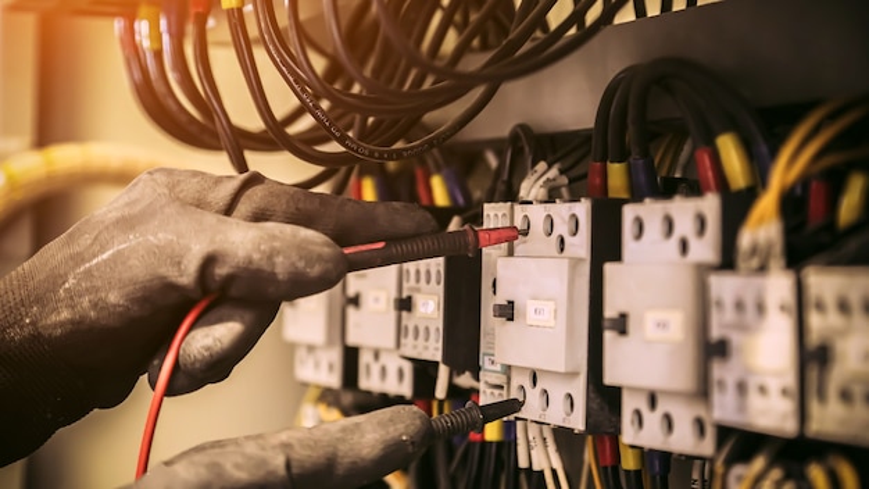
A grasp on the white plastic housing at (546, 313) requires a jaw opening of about 5 centimetres.
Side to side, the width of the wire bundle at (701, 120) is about 9 centimetres.
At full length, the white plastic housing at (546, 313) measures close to 11 centimetres.
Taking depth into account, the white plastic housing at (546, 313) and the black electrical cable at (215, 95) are 23 centimetres apart.
